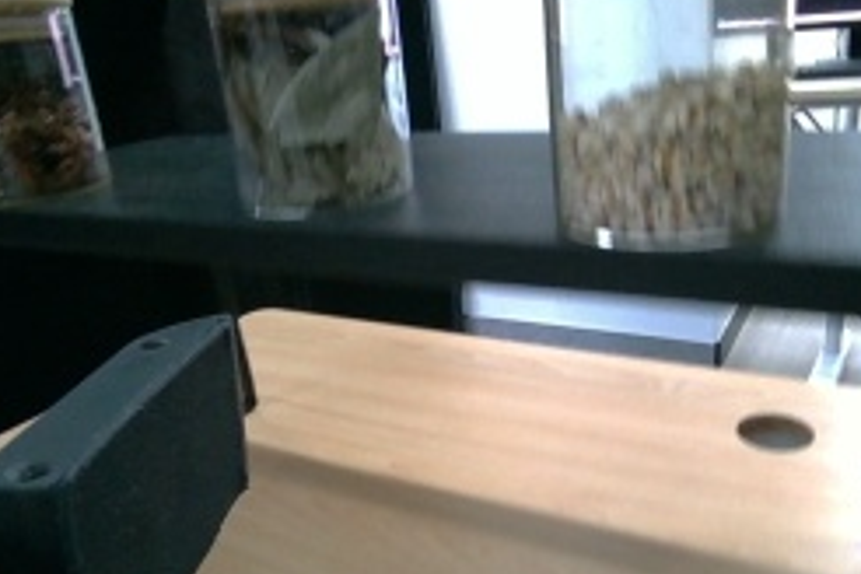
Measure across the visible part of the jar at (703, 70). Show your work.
Real size ≈ 6.3 cm
Endpoints: (547, 70), (789, 70)
Size in the image = 789 − 547 = 242 px
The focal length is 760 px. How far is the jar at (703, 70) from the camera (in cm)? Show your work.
Distance = focal length × real size / size in the image = 760 × 6.3 / 242 = 19.8 cm
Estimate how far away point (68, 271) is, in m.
1.389
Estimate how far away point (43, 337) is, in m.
1.362
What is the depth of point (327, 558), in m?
0.428
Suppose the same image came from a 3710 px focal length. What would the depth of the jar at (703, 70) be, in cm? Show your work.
Distance = focal length × real size / size in the image = 3710 × 6.3 / 242 = 96.6 cm
